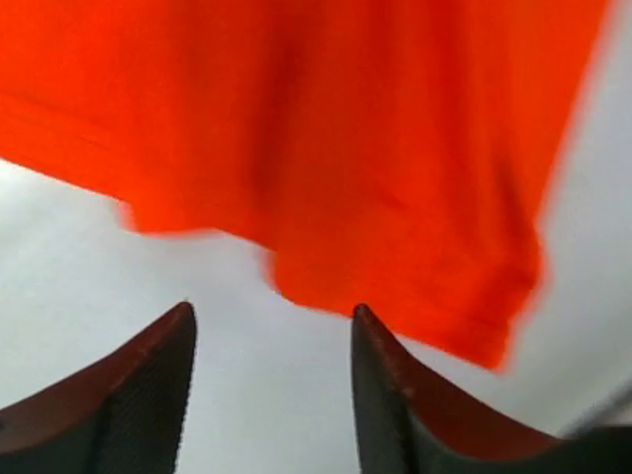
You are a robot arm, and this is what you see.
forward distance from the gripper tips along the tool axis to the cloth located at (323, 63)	4.3 inches
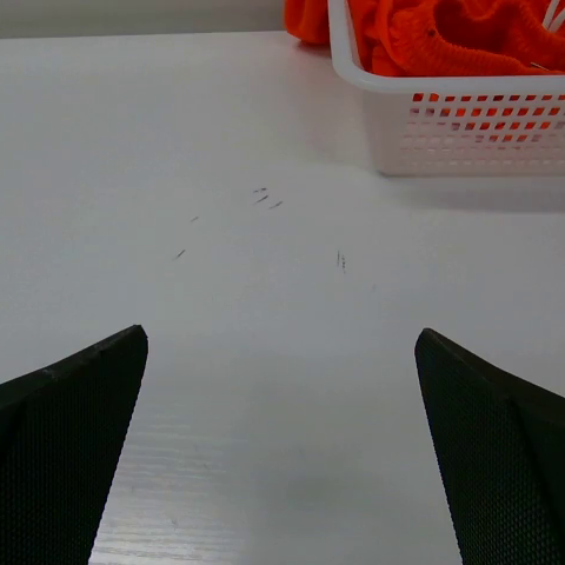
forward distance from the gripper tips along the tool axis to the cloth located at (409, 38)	12.0 inches
